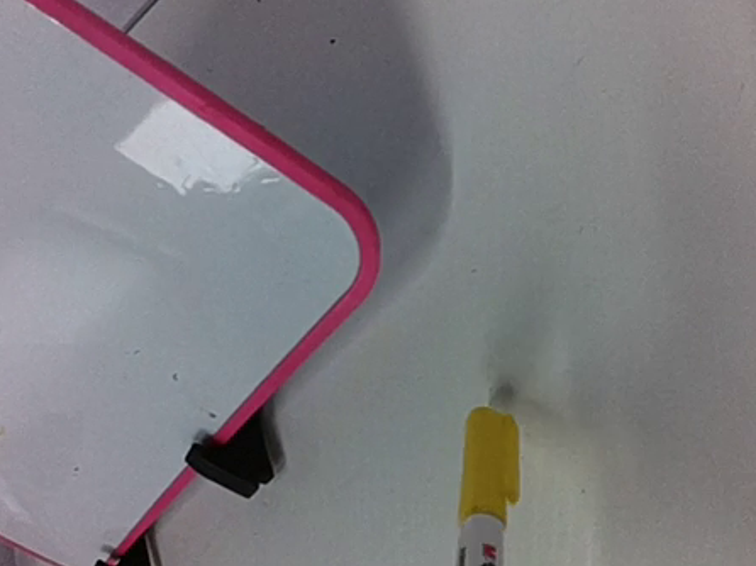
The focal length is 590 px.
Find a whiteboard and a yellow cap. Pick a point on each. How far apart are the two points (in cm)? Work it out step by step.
Whiteboard: at (134, 270), depth ≈ 15.6 cm
Yellow cap: at (492, 443), depth ≈ 14.0 cm
Difference across the image ≈ 11.4 cm
Depth difference = 15.6 − 14.0 = 1.6 cm
Straight-line distance = √(difference across the image² + depth difference²) = √(11.4² + 1.6²) = 11.5 cm
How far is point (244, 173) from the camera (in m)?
0.141
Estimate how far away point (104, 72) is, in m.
0.115
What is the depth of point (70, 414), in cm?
19.9
